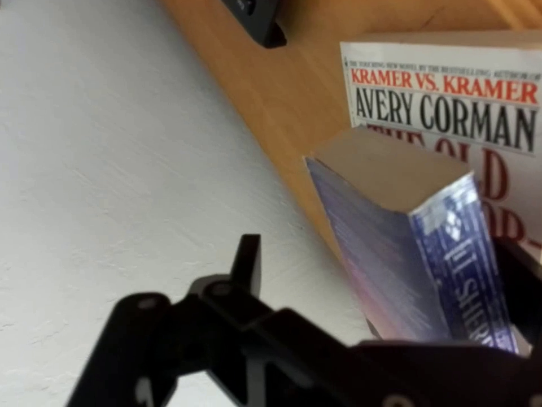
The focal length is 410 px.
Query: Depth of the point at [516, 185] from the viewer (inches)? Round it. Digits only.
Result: 6
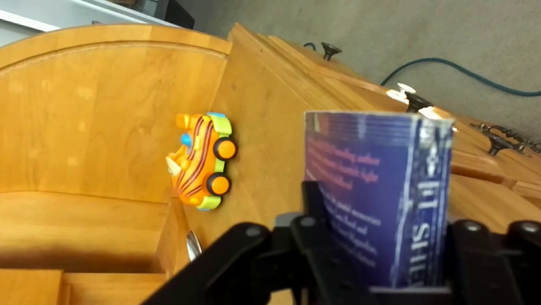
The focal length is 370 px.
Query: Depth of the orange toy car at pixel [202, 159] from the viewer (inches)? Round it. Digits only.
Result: 18
